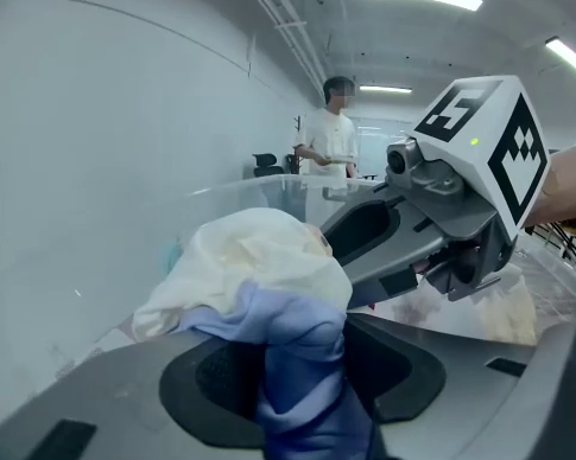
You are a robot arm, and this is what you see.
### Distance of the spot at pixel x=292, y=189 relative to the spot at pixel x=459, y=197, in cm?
42.6 cm.

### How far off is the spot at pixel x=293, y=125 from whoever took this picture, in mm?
3260 mm.

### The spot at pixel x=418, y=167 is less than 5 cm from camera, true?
No.

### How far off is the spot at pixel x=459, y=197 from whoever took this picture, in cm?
8.0 cm.

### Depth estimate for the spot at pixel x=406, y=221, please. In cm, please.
10.7 cm.

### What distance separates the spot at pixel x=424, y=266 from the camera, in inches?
3.9 in.

